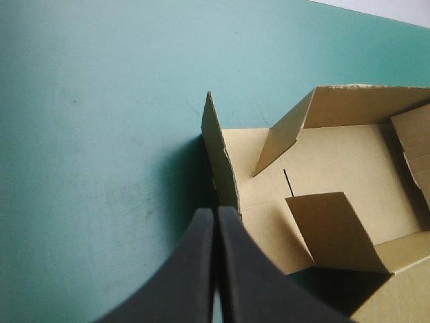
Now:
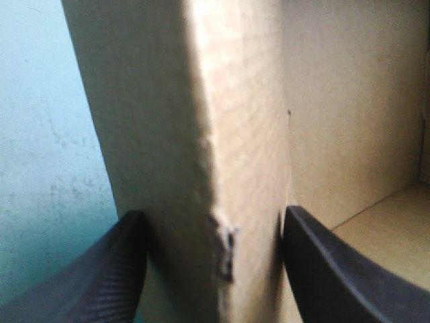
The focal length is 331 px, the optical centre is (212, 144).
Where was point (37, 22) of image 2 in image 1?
[239, 40]
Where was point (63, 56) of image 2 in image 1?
[259, 65]
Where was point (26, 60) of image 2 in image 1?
[240, 70]
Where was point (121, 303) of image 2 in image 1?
on the gripper
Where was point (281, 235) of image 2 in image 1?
on the gripper
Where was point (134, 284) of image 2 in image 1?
on the gripper
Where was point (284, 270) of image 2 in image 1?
on the gripper
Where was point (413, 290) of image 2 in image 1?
on the gripper
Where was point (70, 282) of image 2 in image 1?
on the gripper
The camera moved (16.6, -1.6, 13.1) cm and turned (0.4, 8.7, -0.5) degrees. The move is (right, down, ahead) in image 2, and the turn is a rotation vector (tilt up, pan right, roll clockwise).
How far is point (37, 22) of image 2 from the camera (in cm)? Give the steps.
Match in image 1: (239, 40)
Lens distortion: small
Corrected for the turn = (239, 40) rotated by (-0.4, -8.7, 0.5) degrees = (190, 43)
Parallax in x = 190 − 37 = 153 px
Pixels from centre = 190 − 212 = -22 px
Depth = (focal length × move right − pixels from centre × move ahead) / parallax = (331 × 16.6 − (-22) × 13.1) / 153 = (5494.6 − (-288.2)) / 153 = 5782.8 / 153 = 37.8 cm
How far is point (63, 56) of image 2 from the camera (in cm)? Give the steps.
Match in image 1: (259, 65)
Lens distortion: small
Corrected for the turn = (259, 65) rotated by (-0.4, -8.7, 0.5) degrees = (209, 68)
Parallax in x = 209 − 63 = 146 px
Pixels from centre = 209 − 212 = -3 px
Depth = (focal length × move right − pixels from centre × move ahead) / parallax = (331 × 16.6 − (-3) × 13.1) / 146 = (5494.6 − (-39.3)) / 146 = 5533.9 / 146 = 37.9 cm
